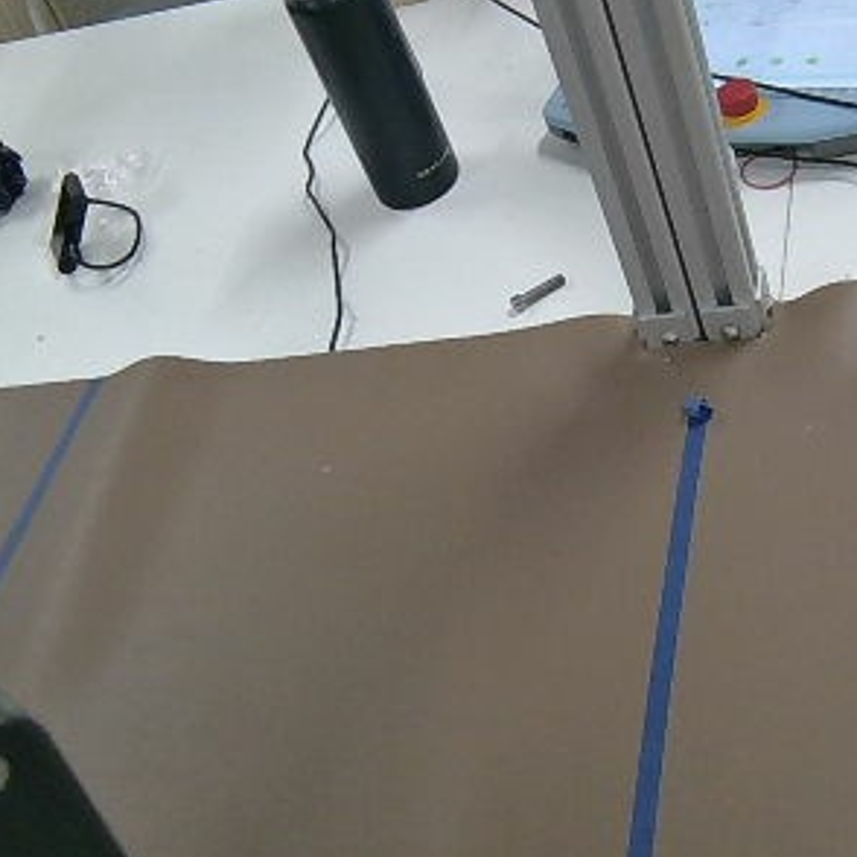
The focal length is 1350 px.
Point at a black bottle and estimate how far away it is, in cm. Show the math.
Position in the image: (342, 13)
Edge pixels: (318, 74), (403, 35)
Size in pixels = √((403 − 318)² + (74 − 35)²) = 94 px
Real size ≈ 6.8 cm
Depth = focal length × real size / size in pixels = 1350 × 6.8 / 94 = 97.7 cm
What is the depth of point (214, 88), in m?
1.290
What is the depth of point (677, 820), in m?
0.539
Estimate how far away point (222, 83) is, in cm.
129.0
